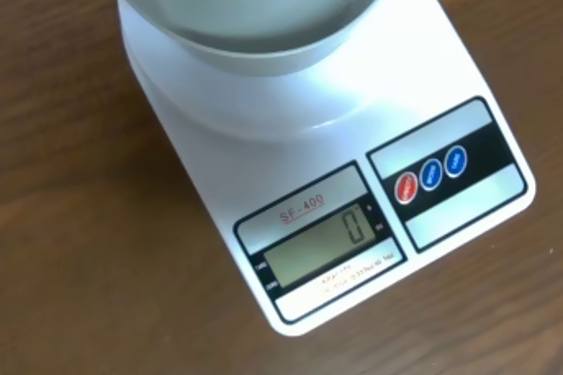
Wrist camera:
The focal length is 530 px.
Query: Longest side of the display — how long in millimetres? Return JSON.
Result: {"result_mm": 52}
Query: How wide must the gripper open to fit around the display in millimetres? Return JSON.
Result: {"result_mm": 19}
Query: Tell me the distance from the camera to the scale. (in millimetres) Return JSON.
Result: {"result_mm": 258}
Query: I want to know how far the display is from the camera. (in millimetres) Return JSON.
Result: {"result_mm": 257}
